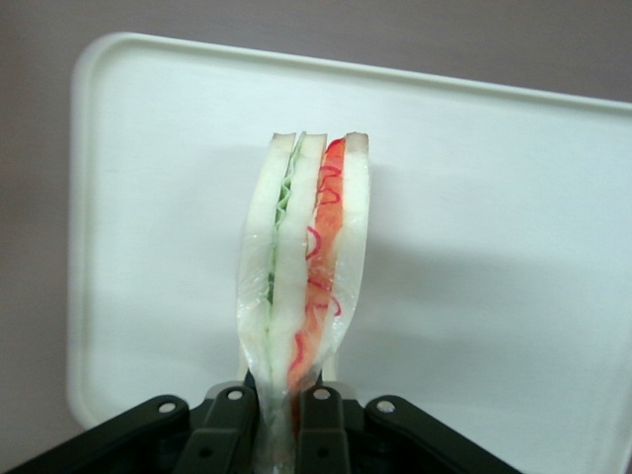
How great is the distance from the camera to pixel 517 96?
8.84 inches

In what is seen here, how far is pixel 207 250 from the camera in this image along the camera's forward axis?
0.251 metres

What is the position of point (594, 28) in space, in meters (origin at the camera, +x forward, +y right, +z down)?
(0.217, 0.156, -0.121)

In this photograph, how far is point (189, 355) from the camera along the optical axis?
26.6 cm

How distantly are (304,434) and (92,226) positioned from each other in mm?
223

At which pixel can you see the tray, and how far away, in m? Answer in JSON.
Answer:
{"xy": [513, 197], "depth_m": 0.235}

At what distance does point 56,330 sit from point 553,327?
33.9cm

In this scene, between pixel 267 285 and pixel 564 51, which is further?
pixel 564 51

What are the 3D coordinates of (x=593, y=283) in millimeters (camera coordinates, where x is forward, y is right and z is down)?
(243, 176, 27)

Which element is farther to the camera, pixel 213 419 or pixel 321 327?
pixel 321 327

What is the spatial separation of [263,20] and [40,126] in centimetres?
15.6

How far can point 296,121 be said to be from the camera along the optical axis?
0.233m

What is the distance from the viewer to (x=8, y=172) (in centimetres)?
24.9

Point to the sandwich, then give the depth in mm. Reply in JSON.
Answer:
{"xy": [306, 267], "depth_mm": 134}

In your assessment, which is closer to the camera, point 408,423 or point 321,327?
point 408,423

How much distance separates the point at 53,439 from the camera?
285 mm

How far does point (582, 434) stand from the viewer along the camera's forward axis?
26.4 centimetres

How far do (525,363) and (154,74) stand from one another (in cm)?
30.2

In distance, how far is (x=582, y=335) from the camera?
0.821ft
